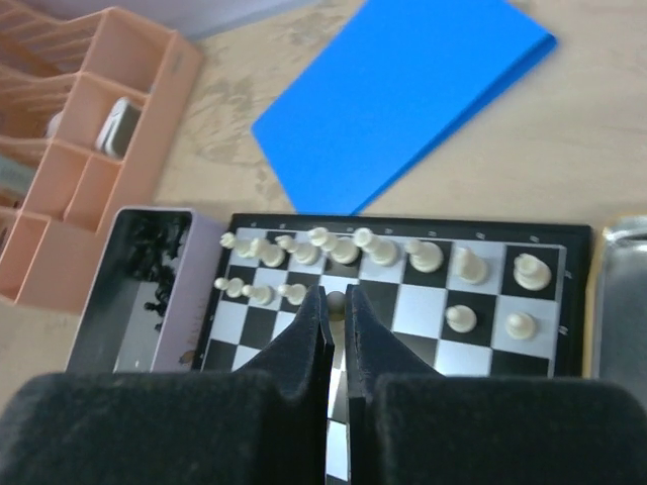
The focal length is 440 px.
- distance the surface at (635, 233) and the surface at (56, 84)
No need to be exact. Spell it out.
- Sixty centimetres.
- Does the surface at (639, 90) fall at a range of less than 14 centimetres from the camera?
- No.
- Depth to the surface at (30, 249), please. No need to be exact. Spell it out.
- Forty-five centimetres.
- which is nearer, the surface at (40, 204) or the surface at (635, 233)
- The surface at (635, 233).
